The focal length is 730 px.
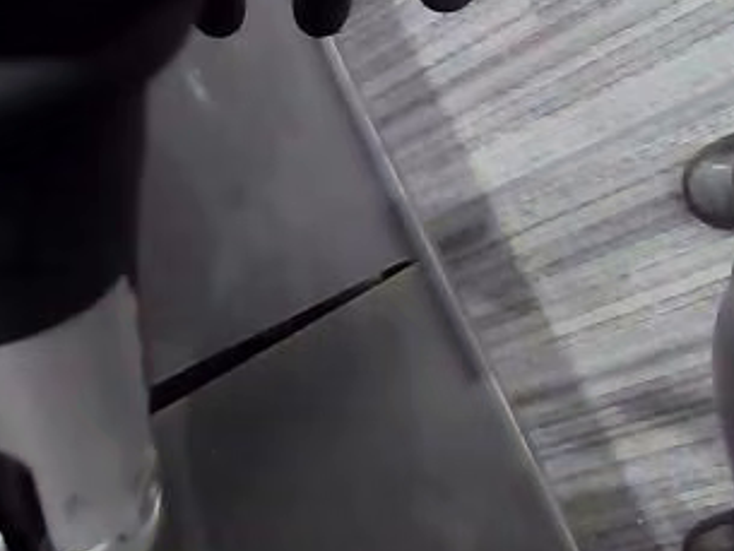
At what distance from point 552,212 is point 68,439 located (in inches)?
21.80

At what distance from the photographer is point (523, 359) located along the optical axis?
2.044ft

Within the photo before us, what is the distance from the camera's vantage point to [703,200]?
0.56 m

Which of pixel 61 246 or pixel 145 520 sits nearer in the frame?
pixel 61 246

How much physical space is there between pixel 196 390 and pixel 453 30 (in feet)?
1.64

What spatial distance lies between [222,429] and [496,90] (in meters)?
0.49

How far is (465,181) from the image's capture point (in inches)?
23.78

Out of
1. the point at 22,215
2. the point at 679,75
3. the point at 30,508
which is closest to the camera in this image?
the point at 22,215

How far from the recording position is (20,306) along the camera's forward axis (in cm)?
5.7

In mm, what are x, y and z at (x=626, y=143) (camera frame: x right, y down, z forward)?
(184, -98, 573)

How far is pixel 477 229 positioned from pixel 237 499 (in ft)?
1.59

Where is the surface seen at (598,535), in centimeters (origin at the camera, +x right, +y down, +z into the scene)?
(17.0, 19.6, 62.7)

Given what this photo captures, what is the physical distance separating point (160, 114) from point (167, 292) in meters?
0.05

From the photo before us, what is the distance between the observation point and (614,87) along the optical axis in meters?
0.57

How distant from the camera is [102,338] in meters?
0.07

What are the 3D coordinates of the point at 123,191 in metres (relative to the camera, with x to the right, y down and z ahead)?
(-0.022, -0.008, 0.063)

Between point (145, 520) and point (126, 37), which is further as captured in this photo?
point (145, 520)

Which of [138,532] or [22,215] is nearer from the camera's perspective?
[22,215]

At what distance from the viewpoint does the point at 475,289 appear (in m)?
0.62

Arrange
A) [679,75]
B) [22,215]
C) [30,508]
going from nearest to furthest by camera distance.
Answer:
[22,215], [30,508], [679,75]

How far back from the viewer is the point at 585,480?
2.051 feet

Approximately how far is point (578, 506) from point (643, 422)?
0.08 m

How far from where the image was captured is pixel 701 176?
557 millimetres
